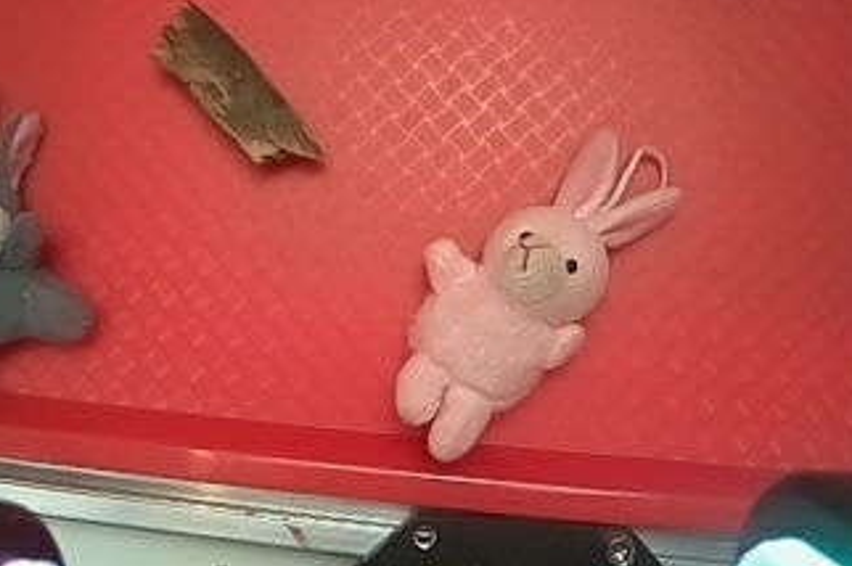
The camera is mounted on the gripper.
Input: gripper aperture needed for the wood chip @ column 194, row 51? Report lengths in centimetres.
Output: Roughly 2.0 cm
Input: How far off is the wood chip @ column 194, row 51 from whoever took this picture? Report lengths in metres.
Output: Roughly 0.275 m
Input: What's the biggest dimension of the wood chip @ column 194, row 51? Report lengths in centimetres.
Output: Roughly 6.1 cm
